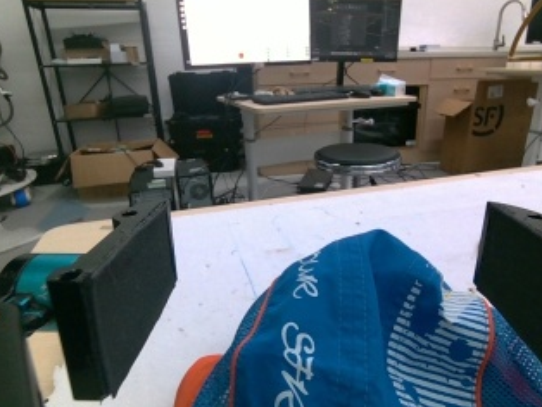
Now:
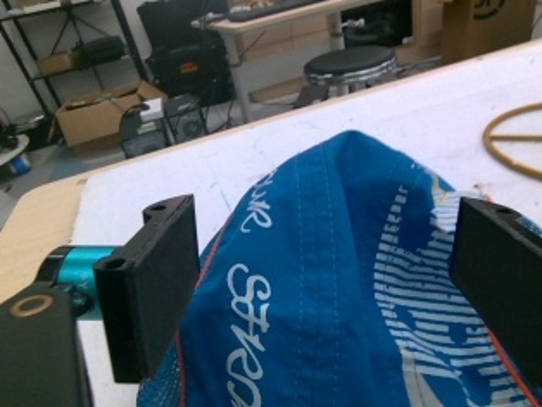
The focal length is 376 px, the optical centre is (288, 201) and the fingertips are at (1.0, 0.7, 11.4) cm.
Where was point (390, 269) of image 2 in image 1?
[401, 348]
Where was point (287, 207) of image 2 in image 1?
[330, 283]
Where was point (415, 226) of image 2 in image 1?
[425, 315]
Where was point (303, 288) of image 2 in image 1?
[340, 349]
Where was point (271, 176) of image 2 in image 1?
[316, 256]
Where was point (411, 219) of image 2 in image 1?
[423, 308]
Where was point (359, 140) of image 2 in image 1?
[386, 238]
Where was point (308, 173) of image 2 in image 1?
[347, 258]
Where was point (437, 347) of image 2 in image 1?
out of view
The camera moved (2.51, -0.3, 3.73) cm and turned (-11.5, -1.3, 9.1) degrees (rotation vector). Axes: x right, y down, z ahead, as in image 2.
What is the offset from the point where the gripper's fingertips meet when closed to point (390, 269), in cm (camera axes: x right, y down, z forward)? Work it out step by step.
Match in image 1: (401, 348)
Lens distortion: small
Without the rotation = (401, 348) rotated by (11.5, 1.3, -9.1) degrees = (420, 248)
Parallax in x = 420 − 390 = 30 px
Pixels from centre = 420 − 288 = 132 px
Depth = (focal length × move right − pixels from centre × move ahead) ÷ parallax = (376 × 2.51 − 132 × 3.73) ÷ 30 = (943.76 − 492.36) ÷ 30 = 451.4 ÷ 30 = 15.0 cm
Right of the camera = (x − centre x) × depth ÷ focal length = (390 − 288) × 15.0 ÷ 376 = 4.1 cm
Down from the camera = (y − centre y) × depth ÷ focal length = (269 − 201) × 15.0 ÷ 376 = 2.7 cm
Offset = (right, down, depth) − fingertips = (4.1, 2.7, 15.0) − (1.0, 0.7, 11.4) = (3.1, 2.0, 3.6) cm
Would closing now pinch that exact spot? no
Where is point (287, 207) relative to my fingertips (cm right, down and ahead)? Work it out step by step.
Match in image 1: (330, 283)
Lens distortion: small
Without the rotation = (330, 283) rotated by (11.5, 1.3, -9.1) degrees = (344, 199)
Parallax in x = 344 − 287 = 57 px
Pixels from centre = 344 − 288 = 56 px
Depth = (focal length × move right − pixels from centre × move ahead) ÷ parallax = (376 × 2.51 − 56 × 3.73) ÷ 57 = (943.76 − 208.88) ÷ 57 = 734.88 ÷ 57 = 12.9 cm
Right of the camera = (x − centre x) × depth ÷ focal length = (287 − 288) × 12.9 ÷ 376 = 0.0 cm
Down from the camera = (y − centre y) × depth ÷ focal length = (207 − 201) × 12.9 ÷ 376 = 0.2 cm
Offset = (right, down, depth) − fingertips = (0.0, 0.2, 12.9) − (1.0, 0.7, 11.4) = (-1.0, -0.5, 1.5) cm
Would closing now pinch that exact spot? no
